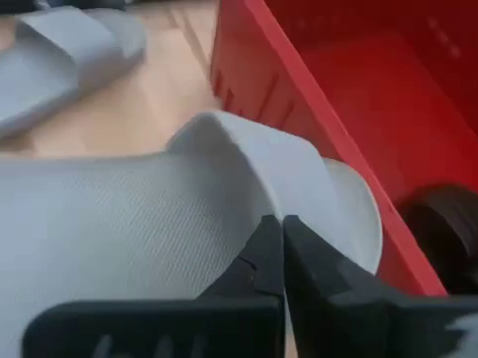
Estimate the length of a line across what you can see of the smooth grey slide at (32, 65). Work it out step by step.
Actual size ≈ 10.2 cm
Edge pixels: (15, 35), (57, 109)
Apparent size = √((57 - 15)² + (109 - 35)²) = 85 px
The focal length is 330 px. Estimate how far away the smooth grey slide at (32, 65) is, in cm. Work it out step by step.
Depth = focal length · actual size / apparent size = 330 · 10.2 / 85 = 39.6 cm
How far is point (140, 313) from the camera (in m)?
0.035
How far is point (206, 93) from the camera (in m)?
0.471
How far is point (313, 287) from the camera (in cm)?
6.6
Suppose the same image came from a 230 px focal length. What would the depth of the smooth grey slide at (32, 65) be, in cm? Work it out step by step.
Depth = focal length · actual size / apparent size = 230 · 10.2 / 85 = 27.6 cm
